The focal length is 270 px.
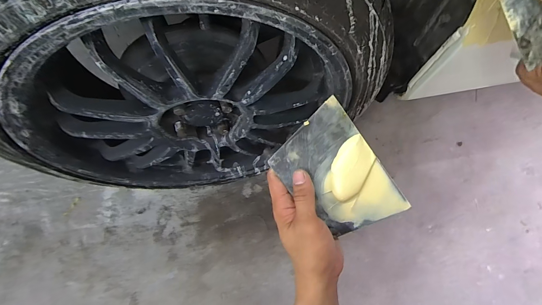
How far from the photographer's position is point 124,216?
2.229ft

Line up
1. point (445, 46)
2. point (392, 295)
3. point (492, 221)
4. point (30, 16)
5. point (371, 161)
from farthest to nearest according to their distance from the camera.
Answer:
point (492, 221)
point (392, 295)
point (445, 46)
point (371, 161)
point (30, 16)

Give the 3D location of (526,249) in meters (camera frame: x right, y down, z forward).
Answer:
(0.652, 0.246, 0.688)

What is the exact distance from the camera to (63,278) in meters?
0.621

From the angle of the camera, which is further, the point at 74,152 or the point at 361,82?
the point at 74,152

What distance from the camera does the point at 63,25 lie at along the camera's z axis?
8.52 inches

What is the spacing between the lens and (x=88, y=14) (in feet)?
0.697

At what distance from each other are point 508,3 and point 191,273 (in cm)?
69.6

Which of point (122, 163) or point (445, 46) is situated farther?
point (122, 163)

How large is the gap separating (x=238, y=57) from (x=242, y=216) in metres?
0.469

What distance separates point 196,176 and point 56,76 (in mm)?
373

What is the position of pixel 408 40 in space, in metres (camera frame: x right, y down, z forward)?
(0.265, -0.216, 0.519)

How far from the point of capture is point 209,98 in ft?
1.210

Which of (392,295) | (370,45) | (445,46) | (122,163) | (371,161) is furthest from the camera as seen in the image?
(392,295)

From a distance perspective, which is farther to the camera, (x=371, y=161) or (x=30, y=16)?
(x=371, y=161)

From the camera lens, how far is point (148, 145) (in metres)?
0.443

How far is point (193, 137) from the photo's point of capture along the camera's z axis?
494 millimetres

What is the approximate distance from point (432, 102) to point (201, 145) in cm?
69.2

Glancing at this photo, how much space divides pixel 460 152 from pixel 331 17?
728 mm

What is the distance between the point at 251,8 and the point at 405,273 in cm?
68.0

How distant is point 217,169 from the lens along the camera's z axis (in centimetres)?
63.1

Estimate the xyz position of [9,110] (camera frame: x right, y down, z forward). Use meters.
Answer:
(-0.289, -0.046, 0.298)

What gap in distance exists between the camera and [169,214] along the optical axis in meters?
0.674
